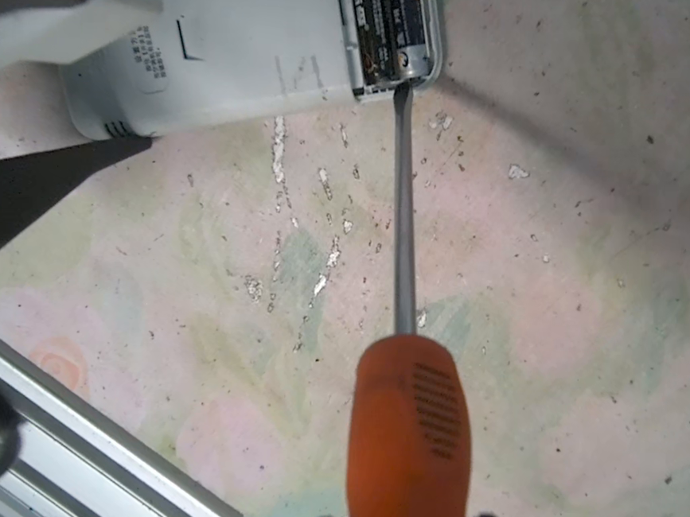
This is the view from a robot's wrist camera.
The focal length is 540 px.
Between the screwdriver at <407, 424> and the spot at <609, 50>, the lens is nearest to the screwdriver at <407, 424>.
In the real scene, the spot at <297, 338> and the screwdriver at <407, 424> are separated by 5.4in, point to point.
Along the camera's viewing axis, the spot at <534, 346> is 7.9in out.
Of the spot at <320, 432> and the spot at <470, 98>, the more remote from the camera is the spot at <320, 432>.
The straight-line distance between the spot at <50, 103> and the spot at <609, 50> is 8.2in.
